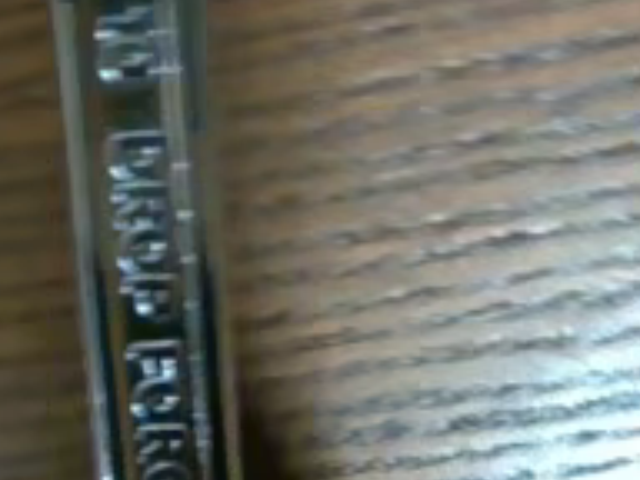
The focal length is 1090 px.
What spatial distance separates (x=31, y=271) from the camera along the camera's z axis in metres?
0.082

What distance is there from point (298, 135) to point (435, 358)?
0.022m

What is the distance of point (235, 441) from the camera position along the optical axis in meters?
0.087

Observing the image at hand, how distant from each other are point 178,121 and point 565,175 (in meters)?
0.030

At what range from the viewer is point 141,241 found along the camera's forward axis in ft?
0.265

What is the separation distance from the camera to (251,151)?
0.267 ft

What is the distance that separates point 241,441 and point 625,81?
41mm

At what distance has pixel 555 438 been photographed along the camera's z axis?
0.092 meters

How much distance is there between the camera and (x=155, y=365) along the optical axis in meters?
0.084

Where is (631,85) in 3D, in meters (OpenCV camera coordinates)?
(0.023, -0.011, 0.084)

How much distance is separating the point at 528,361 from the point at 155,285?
0.102 feet

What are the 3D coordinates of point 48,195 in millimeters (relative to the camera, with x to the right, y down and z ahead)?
(-21, -3, 81)

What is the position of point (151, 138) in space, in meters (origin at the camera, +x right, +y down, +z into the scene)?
(-0.012, -0.007, 0.078)

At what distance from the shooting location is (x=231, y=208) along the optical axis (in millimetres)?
83

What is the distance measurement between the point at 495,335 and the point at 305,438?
0.058ft

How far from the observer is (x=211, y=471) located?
3.43 inches

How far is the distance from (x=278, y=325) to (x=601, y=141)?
0.093 ft

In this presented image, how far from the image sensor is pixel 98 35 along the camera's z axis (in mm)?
76
